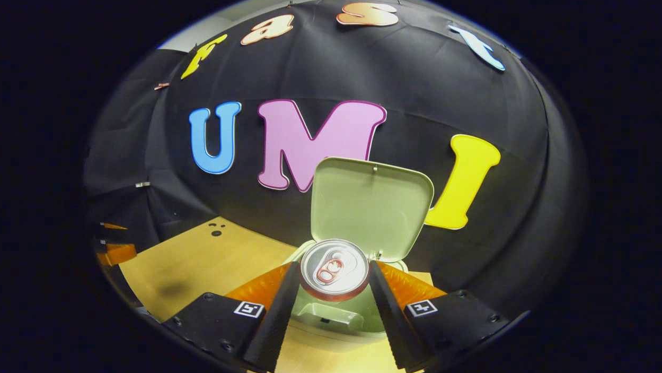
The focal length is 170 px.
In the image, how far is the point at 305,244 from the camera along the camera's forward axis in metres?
0.315

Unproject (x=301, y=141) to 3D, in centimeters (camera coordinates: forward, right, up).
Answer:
(43.7, -7.9, 13.5)

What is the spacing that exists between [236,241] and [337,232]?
1.936 ft

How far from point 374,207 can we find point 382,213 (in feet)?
0.054

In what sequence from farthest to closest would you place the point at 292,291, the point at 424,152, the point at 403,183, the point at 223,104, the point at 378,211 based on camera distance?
the point at 223,104 → the point at 424,152 → the point at 378,211 → the point at 403,183 → the point at 292,291

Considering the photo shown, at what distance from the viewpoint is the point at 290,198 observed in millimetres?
529

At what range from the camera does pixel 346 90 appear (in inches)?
13.98

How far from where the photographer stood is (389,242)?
0.273 metres

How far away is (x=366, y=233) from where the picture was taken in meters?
0.285

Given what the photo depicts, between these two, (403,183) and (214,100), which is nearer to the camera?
(403,183)

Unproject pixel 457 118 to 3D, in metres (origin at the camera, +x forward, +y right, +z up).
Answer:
(0.290, 0.300, 0.189)

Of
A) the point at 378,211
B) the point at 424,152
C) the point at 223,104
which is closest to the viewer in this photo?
the point at 378,211

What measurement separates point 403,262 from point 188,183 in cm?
101.7

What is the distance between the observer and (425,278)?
0.508 metres

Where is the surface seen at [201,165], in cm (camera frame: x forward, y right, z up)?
(54.9, -53.6, 10.4)

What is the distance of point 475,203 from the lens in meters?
0.342

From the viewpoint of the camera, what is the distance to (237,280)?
0.429m

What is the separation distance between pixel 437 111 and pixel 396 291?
0.412 m

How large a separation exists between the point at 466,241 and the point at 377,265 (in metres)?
0.498

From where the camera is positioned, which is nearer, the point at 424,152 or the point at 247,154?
the point at 424,152

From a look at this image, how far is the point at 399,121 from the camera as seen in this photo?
348 millimetres

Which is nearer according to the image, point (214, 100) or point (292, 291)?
point (292, 291)

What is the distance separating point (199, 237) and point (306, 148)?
70.4 cm
